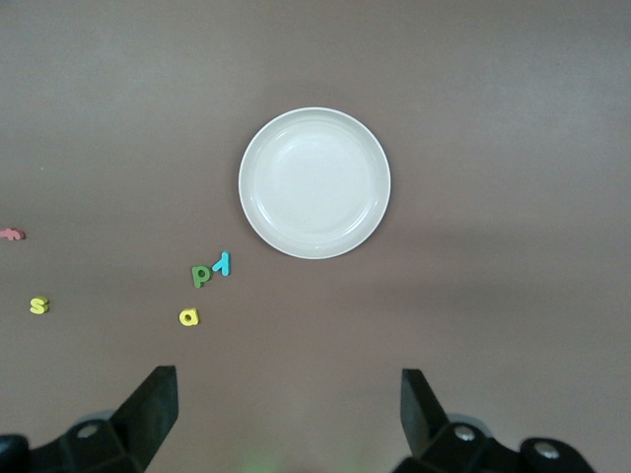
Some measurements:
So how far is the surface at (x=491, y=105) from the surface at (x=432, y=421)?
48.9 cm

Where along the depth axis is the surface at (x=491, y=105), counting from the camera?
50.0 cm

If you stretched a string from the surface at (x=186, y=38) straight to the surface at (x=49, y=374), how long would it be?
54.2 cm

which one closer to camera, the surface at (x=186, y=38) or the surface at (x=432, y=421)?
The surface at (x=432, y=421)

